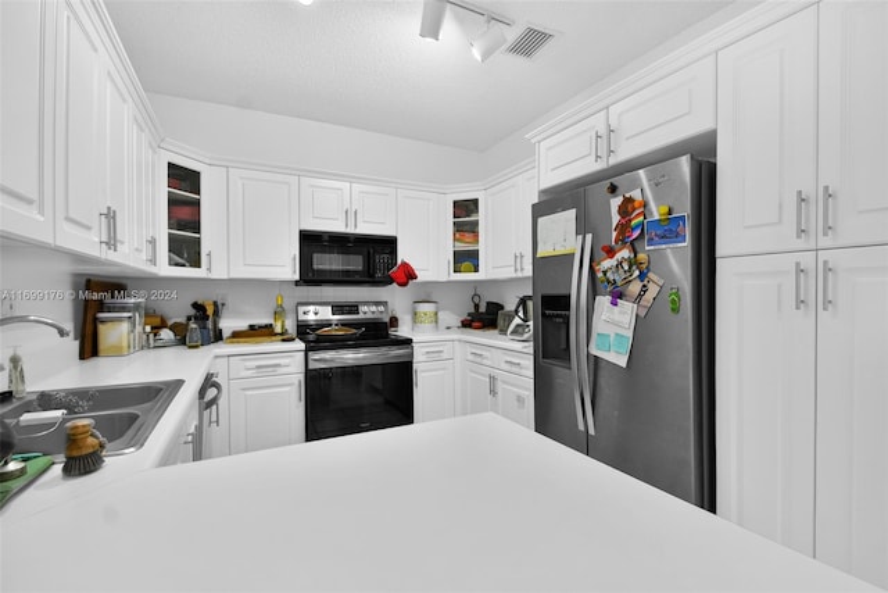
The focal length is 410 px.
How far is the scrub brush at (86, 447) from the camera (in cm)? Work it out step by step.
Opposite edges: (84, 417), (84, 475)
True size across the line of sight ≈ 11.3 cm
Size in the image = 475 − 417 = 58 px
Distance from the camera = focal length × true size / size in the image = 410 × 11.3 / 58 = 79.9 cm
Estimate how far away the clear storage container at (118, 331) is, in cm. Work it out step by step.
Opposite edges: (115, 312), (115, 356)
True size across the line of sight ≈ 23.5 cm
Size in the image = 356 − 312 = 44 px
Distance from the camera = focal length × true size / size in the image = 410 × 23.5 / 44 = 219.0 cm
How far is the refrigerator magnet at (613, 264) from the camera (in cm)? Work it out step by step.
Opposite edges: (608, 244), (608, 292)
True size across the line of sight ≈ 20.9 cm
Size in the image = 292 − 244 = 48 px
Distance from the camera = focal length × true size / size in the image = 410 × 20.9 / 48 = 178.5 cm
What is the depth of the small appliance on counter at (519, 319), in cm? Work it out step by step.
Opposite edges: (522, 296), (521, 340)
True size across the line of sight ≈ 32.9 cm
Size in the image = √((522 − 521)² + (340 − 296)²) = 44 px
Distance from the camera = focal length × true size / size in the image = 410 × 32.9 / 44 = 306.6 cm
